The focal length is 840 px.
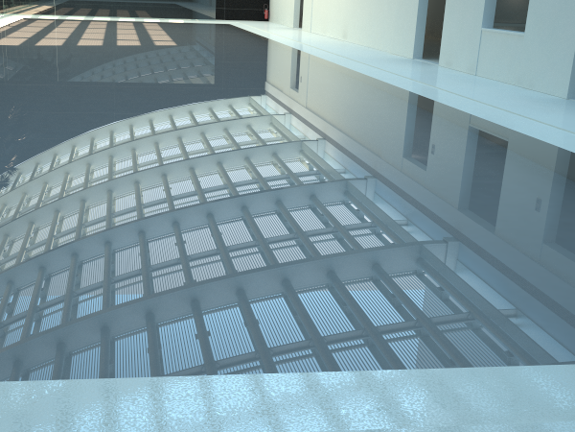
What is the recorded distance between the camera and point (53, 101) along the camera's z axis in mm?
11436

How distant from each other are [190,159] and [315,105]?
4.54 meters

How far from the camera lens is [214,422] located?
3.02m

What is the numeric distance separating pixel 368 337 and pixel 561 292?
4.57 feet

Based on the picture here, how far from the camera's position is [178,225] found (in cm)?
572

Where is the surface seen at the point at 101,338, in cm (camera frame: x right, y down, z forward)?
(-86, 56, 378)

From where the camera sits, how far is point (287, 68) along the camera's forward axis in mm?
17563

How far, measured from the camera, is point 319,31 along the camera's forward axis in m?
30.5

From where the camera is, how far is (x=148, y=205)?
6.18 meters

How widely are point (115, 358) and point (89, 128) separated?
20.5 ft

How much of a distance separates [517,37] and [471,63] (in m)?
1.93

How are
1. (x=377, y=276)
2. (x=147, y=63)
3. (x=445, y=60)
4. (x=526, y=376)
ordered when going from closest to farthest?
(x=526, y=376) → (x=377, y=276) → (x=147, y=63) → (x=445, y=60)

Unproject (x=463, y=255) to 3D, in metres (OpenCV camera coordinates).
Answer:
(1.10, 0.26, 5.34)

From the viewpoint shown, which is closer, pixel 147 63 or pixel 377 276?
pixel 377 276

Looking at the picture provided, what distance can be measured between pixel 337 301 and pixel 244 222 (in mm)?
1619

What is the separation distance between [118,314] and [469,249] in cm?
247

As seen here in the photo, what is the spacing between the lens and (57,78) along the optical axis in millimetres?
14173

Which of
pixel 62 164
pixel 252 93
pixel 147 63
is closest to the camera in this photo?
pixel 62 164

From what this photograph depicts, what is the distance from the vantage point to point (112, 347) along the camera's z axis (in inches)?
145

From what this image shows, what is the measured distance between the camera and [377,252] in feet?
17.4

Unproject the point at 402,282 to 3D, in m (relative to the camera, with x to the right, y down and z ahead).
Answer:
(0.65, 0.38, 4.77)

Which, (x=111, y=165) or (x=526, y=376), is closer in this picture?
(x=526, y=376)

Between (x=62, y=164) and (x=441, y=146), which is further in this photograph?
(x=441, y=146)
